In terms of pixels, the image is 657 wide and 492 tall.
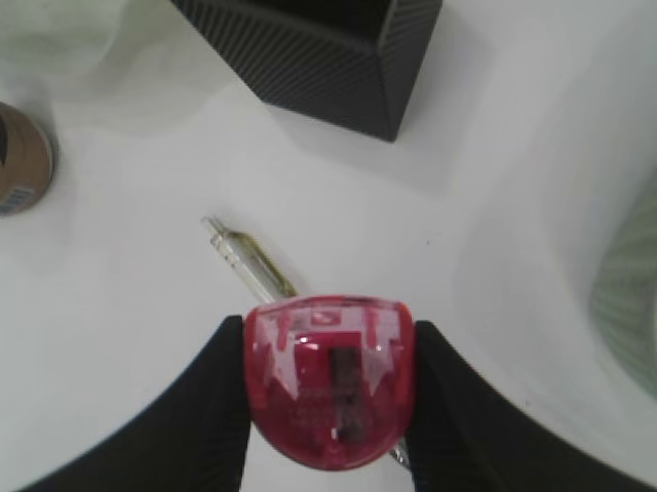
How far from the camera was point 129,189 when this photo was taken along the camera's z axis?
262mm

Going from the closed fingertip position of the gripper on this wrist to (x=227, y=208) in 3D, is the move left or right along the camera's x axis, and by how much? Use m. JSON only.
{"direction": "left", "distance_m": 0.050}

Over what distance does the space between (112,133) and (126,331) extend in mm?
103

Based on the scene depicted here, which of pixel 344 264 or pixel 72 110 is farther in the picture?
pixel 72 110

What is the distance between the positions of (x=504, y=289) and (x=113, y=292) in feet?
0.629

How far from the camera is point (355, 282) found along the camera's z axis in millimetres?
239

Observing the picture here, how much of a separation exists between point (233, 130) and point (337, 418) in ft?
0.585

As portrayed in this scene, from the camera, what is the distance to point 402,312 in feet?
0.367

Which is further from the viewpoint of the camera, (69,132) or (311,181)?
(69,132)

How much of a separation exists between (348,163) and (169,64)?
0.109 meters

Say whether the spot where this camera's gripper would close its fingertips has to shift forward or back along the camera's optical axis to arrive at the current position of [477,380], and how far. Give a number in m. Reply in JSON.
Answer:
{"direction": "back", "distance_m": 0.033}

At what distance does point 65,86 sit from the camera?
27.4 centimetres

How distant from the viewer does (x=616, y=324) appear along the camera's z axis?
0.215m

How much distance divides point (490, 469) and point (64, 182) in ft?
0.877

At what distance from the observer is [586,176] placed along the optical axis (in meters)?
0.225

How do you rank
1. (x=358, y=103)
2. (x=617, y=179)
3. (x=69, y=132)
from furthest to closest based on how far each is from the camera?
(x=69, y=132) → (x=617, y=179) → (x=358, y=103)

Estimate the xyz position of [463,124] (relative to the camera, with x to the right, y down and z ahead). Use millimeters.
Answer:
(62, -48, 236)

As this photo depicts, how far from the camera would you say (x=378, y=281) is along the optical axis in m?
0.237

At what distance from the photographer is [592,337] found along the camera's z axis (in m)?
0.220

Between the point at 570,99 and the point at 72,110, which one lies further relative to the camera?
the point at 72,110

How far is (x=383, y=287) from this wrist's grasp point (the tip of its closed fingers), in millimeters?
118

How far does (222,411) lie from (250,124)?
190 millimetres

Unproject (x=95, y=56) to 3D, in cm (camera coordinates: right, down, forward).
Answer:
(-12.2, -8.8, 26.5)

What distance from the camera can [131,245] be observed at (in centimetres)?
25.9

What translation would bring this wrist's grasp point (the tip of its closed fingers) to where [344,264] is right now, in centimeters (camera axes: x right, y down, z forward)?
(0.8, -0.7, 11.9)

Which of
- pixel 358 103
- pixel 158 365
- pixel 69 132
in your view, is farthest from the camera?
pixel 69 132

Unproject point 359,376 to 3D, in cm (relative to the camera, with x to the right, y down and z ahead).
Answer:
(0.6, 3.2, 10.7)
